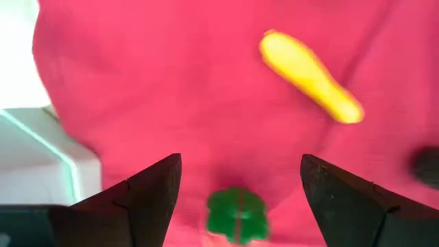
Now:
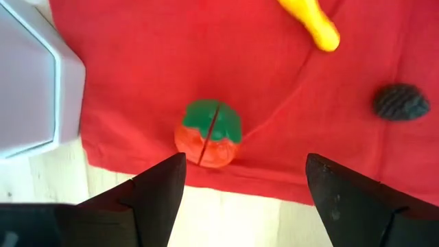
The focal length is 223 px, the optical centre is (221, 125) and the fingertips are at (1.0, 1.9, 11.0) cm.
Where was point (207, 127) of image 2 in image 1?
[232, 231]
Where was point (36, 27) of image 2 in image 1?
[48, 138]
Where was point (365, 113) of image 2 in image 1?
[403, 181]
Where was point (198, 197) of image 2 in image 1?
out of view
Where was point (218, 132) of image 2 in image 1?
[246, 237]
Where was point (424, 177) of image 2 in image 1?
out of view
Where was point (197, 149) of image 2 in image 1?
out of view
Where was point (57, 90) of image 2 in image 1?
[76, 193]
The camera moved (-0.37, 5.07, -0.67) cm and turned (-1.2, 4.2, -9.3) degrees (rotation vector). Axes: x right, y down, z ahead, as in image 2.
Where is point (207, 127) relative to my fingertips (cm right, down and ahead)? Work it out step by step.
In image 1: (232, 231)
Lens distortion: small
With the camera's turn undone = (232, 231) rotated by (1.2, -4.2, 9.3) degrees = (199, 225)
Disparity in y = 225 − 127 = 98 px
Pixels from centre = 225 − 125 = 100 px
Depth = (focal length × move down − pixels from centre × move ahead) / disparity = (223 × 5.07 − 100 × (-0.67)) / 98 = (1130.61 − (-67)) / 98 = 1197.61 / 98 = 12.2 cm
Right of the camera = (x − centre x) × depth / focal length = (207 − 221) × 12.2 / 223 = -0.8 cm
Down from the camera = (y − centre y) × depth / focal length = (127 − 125) × 12.2 / 223 = 0.1 cm
Offset = (right, down, depth) − fingertips = (-0.8, 0.1, 12.2) − (1.0, 1.9, 11.0) = (-1.8, -1.8, 1.2) cm
Is that point where the fingertips would close? no
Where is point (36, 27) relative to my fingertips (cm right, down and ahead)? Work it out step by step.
In image 1: (48, 138)
Lens distortion: small
With the camera's turn undone = (48, 138) rotated by (1.2, -4.2, 9.3) degrees = (21, 103)
Disparity in y = 103 − 27 = 76 px
Pixels from centre = 103 − 125 = -22 px
Depth = (focal length × move down − pixels from centre × move ahead) / disparity = (223 × 5.07 − (-22) × (-0.67)) / 76 = (1130.61 − 14.74) / 76 = 1115.87 / 76 = 14.7 cm
Right of the camera ≈ -12.4 cm
Down from the camera ≈ -6.6 cm
Offset = (right, down, depth) − fingertips = (-12.4, -6.6, 14.7) − (1.0, 1.9, 11.0) = (-13.4, -8.5, 3.7) cm
Is that point where the fingertips would close? no
